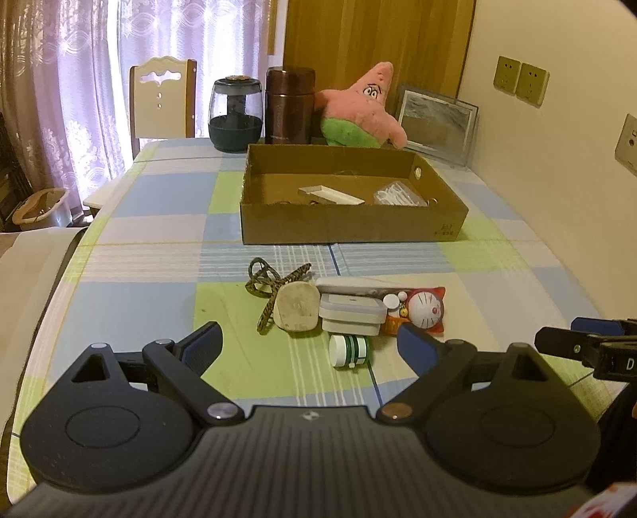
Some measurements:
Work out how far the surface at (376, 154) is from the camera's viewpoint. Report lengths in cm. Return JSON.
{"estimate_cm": 55.7}
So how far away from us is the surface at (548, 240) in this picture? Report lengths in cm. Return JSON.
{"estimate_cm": 47.4}
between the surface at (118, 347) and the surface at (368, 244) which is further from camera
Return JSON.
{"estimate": "surface at (368, 244)"}
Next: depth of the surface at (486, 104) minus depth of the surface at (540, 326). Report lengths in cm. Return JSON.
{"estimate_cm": 28.0}
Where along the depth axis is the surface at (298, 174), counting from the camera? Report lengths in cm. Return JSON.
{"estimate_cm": 56.3}
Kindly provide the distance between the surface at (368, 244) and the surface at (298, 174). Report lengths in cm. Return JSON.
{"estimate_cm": 22.4}
